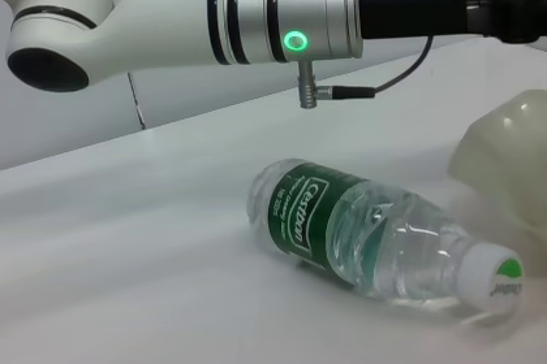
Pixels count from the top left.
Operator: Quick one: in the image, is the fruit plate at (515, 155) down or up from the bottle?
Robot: Up
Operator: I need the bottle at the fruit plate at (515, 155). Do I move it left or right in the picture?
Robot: Right
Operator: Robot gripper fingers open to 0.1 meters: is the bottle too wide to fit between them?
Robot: No
